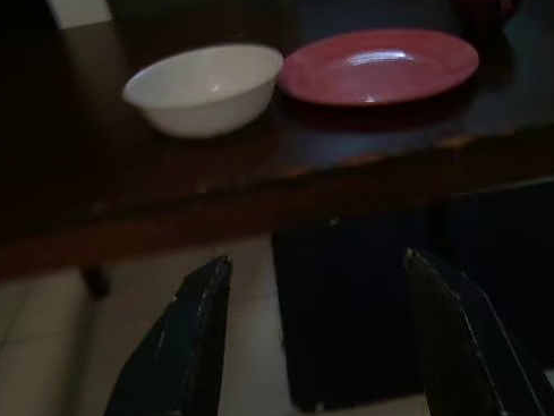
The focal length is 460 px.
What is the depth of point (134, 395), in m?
0.068
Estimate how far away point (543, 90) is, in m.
0.386
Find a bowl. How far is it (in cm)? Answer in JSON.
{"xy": [205, 88], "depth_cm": 46.1}
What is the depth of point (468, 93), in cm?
40.0
